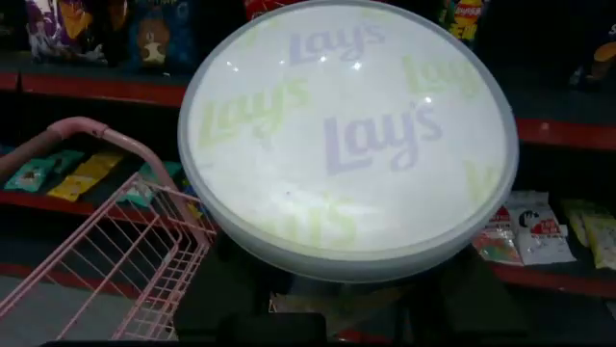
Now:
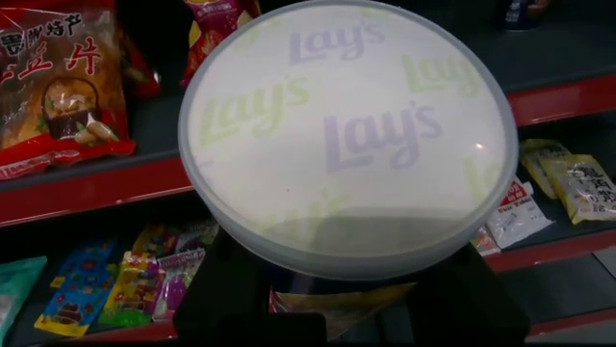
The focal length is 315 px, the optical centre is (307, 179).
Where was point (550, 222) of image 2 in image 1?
[574, 259]
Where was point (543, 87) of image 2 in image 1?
[579, 121]
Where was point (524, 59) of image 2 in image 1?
[574, 106]
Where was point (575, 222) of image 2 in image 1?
[598, 267]
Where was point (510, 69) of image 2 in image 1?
[561, 108]
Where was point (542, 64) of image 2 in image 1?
[585, 110]
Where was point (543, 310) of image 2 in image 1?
out of view
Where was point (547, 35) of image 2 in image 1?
[598, 98]
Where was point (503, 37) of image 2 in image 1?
[565, 92]
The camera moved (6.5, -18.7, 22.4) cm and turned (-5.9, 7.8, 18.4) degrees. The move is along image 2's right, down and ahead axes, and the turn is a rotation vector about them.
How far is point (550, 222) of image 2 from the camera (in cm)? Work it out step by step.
Same point in image 1: (574, 259)
Lens distortion: small
With the camera's turn undone = (574, 259) rotated by (5.9, -7.8, -18.4) degrees = (512, 148)
Parallax in y = 148 - 222 = -74 px
Pixels from centre = 148 - 179 = -31 px
Depth = (focal length · move down - pixels from centre · move ahead) / parallax = (315 · (-18.7) - (-31) · 22.4) / (-74) = (-5890.5 - (-694.4)) / (-74) = -5196.1 / (-74) = 70.2 cm
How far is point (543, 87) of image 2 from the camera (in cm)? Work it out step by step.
Same point in image 1: (579, 121)
Lens distortion: small
With the camera's turn undone = (579, 121) rotated by (5.9, -7.8, -18.4) degrees = (486, 22)
Parallax in y = 22 - 87 = -65 px
Pixels from centre = 22 - 179 = -157 px
Depth = (focal length · move down - pixels from centre · move ahead) / parallax = (315 · (-18.7) - (-157) · 22.4) / (-65) = (-5890.5 - (-3516.8)) / (-65) = -2373.7 / (-65) = 36.5 cm
